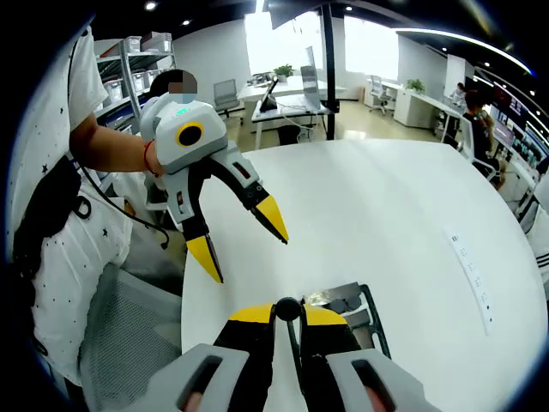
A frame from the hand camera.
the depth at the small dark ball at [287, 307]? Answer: 114 mm
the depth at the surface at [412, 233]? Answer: 320 mm
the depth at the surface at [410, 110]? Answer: 2207 mm
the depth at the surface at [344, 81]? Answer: 3195 mm
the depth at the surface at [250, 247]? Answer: 343 mm
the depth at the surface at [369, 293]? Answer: 255 mm
